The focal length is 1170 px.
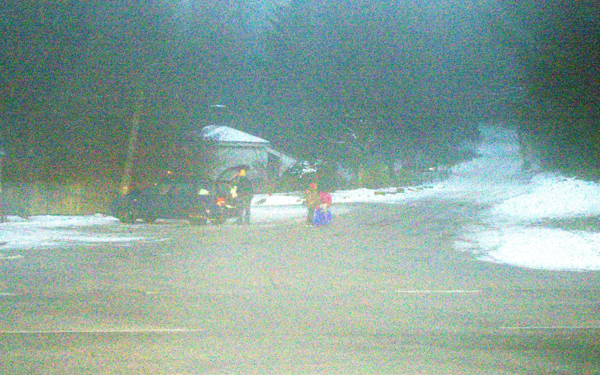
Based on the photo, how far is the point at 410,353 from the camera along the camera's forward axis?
32.3 feet

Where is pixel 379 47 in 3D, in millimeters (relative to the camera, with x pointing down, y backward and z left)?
(-7929, -66504, -4546)

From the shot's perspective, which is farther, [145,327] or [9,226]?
[9,226]

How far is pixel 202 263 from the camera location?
2026cm

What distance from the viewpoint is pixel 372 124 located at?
69.1 metres

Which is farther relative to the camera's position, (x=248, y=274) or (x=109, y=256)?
(x=109, y=256)

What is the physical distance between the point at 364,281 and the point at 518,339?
6.13 meters

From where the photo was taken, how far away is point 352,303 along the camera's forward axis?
1379cm

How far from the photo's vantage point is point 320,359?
945 cm

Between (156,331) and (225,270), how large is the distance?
7417 millimetres

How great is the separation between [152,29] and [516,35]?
12662 mm

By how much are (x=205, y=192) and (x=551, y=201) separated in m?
20.0

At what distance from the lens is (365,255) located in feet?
74.1

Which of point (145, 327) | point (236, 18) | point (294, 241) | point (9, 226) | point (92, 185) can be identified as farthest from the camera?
point (92, 185)

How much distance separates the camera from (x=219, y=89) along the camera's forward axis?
4244cm

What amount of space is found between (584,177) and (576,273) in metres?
17.5

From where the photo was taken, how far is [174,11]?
41775mm

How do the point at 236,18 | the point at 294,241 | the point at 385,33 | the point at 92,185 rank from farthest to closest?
the point at 385,33 > the point at 92,185 > the point at 236,18 > the point at 294,241

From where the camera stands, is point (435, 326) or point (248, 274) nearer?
point (435, 326)

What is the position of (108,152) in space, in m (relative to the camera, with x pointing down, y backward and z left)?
(-1.26, -41.78, 6.88)

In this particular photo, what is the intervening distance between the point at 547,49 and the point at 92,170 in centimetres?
1695

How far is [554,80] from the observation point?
38794mm

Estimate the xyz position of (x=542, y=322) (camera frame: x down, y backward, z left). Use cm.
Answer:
(138, -1201, -250)
